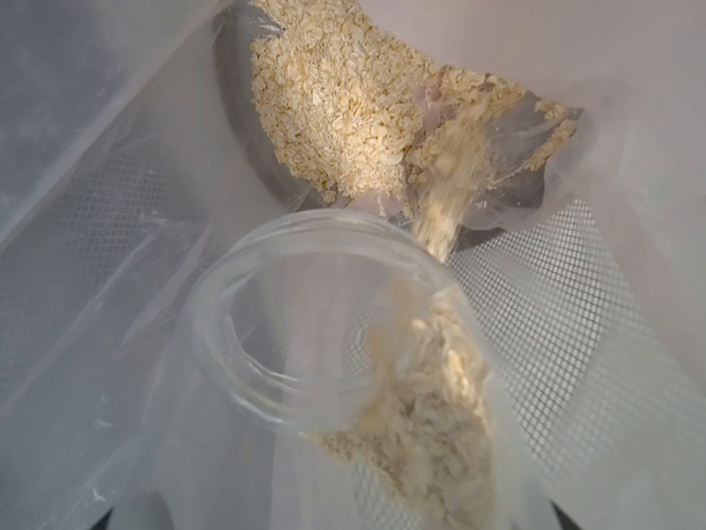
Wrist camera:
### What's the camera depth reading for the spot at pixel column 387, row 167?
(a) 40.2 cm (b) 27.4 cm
(b) 27.4 cm

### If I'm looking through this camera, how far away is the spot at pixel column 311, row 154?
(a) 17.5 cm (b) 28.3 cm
(b) 28.3 cm

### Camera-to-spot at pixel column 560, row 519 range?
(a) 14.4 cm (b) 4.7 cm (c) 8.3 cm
(c) 8.3 cm

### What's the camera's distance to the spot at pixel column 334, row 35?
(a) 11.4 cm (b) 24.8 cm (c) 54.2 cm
(b) 24.8 cm

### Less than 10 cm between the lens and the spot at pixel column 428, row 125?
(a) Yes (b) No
(b) No

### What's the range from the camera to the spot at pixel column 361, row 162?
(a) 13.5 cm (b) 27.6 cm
(b) 27.6 cm

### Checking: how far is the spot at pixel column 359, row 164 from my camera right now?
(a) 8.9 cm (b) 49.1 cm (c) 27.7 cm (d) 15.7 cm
(c) 27.7 cm

